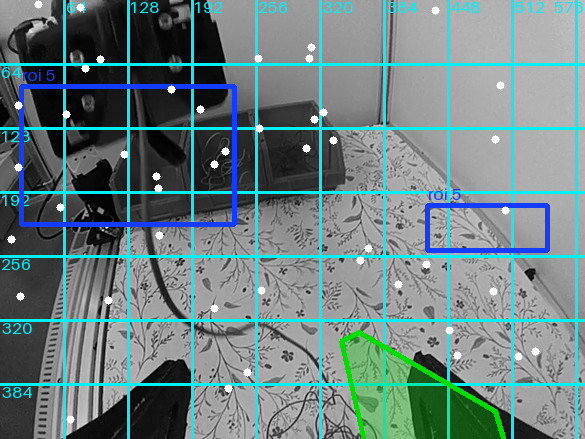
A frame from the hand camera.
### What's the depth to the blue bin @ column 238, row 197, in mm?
583 mm

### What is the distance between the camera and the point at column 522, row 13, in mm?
329 mm

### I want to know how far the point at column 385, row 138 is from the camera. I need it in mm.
787 mm

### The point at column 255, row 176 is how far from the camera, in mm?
677 mm

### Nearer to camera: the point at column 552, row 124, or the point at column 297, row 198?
the point at column 552, row 124

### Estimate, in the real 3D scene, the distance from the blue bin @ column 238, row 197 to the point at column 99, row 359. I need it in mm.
380 mm

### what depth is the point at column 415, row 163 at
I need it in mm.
694 mm

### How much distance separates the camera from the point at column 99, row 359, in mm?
377 mm

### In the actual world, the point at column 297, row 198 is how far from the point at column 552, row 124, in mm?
489 mm

